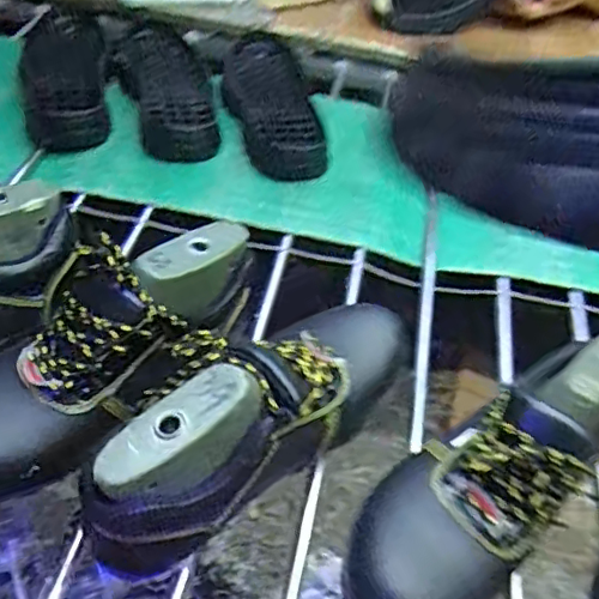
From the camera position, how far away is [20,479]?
0.425m

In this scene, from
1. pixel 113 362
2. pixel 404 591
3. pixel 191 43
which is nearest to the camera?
pixel 404 591

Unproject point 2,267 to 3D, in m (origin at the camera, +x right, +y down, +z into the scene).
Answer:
(-0.213, -0.023, 0.497)

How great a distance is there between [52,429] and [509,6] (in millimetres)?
920

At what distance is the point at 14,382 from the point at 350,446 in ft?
1.360

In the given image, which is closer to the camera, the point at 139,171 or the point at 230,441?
the point at 230,441

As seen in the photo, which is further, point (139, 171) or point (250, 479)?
point (139, 171)

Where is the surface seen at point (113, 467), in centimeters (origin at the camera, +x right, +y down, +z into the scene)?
(-9.7, 8.8, 35.7)

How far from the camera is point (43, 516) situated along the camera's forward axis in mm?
655

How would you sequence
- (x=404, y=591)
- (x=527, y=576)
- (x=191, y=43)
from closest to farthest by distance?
1. (x=404, y=591)
2. (x=527, y=576)
3. (x=191, y=43)

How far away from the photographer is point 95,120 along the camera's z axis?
74.8cm

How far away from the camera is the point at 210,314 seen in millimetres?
506

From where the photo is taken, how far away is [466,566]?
40.7 cm

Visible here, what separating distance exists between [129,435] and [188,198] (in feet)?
1.242

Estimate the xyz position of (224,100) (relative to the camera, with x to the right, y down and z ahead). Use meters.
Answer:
(-0.089, -0.236, 0.835)

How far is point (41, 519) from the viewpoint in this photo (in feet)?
2.141

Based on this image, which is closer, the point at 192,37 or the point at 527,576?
the point at 527,576

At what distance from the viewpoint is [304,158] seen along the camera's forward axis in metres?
0.747

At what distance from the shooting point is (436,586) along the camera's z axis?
0.393 m

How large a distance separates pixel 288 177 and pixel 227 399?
40.1 centimetres

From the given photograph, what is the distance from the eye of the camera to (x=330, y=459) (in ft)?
2.503

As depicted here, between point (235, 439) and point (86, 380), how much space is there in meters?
0.113

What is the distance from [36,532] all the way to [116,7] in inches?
27.19
